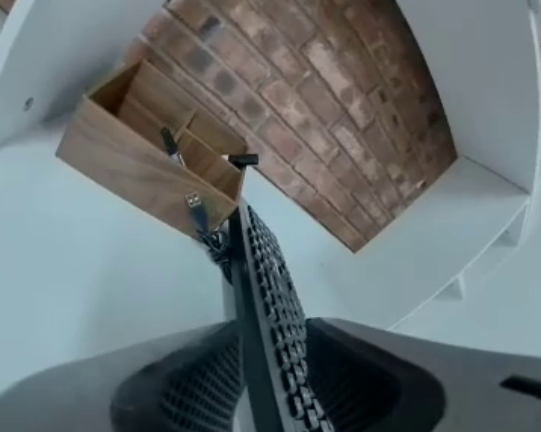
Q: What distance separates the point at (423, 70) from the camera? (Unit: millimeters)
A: 450 mm
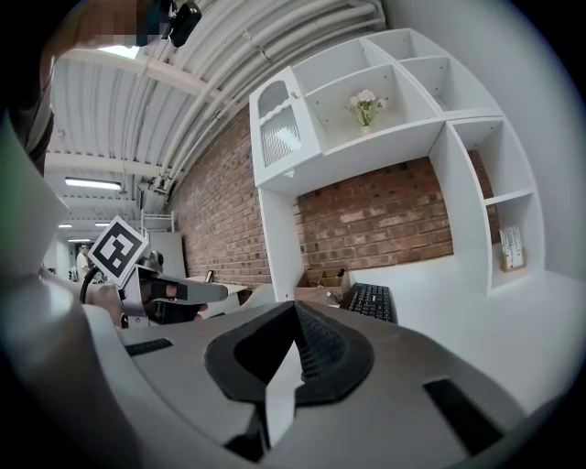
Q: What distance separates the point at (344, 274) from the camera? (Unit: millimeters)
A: 515 mm
